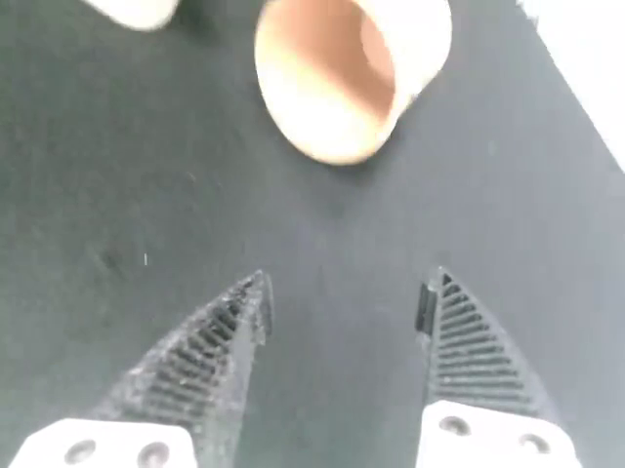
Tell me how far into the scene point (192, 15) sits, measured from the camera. ~21.0 cm
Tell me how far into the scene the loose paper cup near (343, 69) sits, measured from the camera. ~23.5 cm
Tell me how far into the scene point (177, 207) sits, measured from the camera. ~19.0 cm
